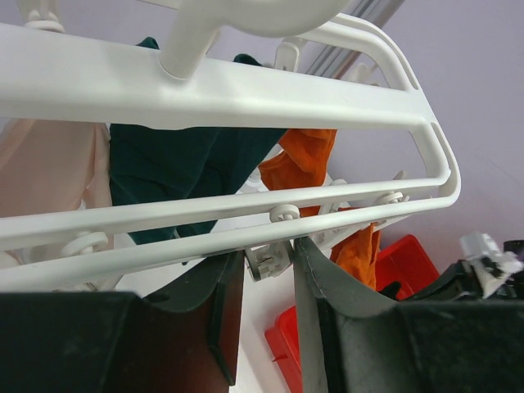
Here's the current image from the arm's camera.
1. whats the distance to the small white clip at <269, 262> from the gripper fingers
0.5 inches
